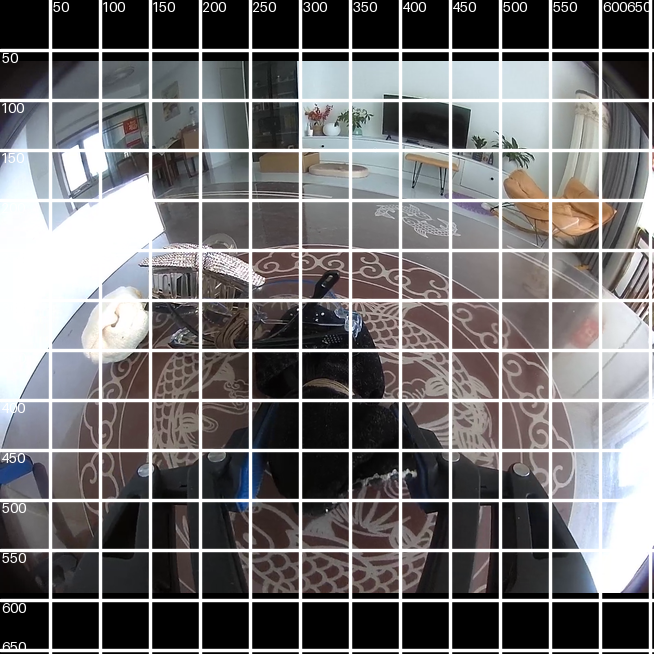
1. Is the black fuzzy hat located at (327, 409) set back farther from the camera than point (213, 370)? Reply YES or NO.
NO
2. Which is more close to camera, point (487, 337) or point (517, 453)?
The closer one is point (517, 453).
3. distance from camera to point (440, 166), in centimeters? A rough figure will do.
Looks like 169cm.
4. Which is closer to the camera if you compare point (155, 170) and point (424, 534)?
That would be point (424, 534).
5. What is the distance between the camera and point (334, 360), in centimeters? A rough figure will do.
11cm or so.
